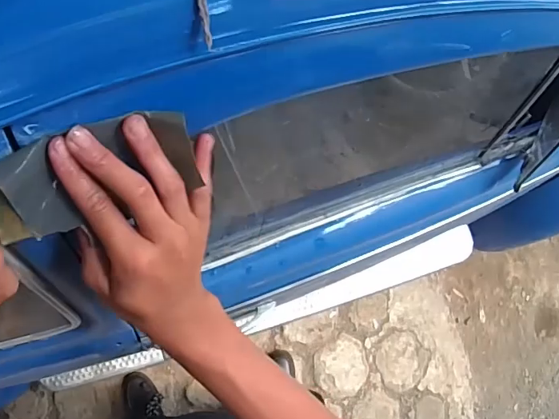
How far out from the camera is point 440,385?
59.14 inches

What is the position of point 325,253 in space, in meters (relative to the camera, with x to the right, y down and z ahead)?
(0.062, 0.058, 0.660)

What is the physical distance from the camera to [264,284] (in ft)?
2.10

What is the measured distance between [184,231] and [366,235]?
41.9 centimetres

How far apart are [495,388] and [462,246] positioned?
2.004 ft

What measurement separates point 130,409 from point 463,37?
4.341 ft

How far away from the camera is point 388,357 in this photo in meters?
1.50

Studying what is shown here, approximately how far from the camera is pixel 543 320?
1.68 metres

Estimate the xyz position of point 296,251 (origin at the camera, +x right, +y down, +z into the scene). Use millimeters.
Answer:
(22, 53, 634)

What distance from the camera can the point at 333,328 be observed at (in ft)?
4.87

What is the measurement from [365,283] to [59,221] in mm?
1146

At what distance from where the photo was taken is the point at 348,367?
4.764 ft

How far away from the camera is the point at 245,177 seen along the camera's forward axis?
179.8 centimetres

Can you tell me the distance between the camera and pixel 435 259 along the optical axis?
1394 mm

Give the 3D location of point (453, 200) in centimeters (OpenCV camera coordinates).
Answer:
(26.8, -2.1, 72.5)

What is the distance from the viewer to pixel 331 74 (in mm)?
296
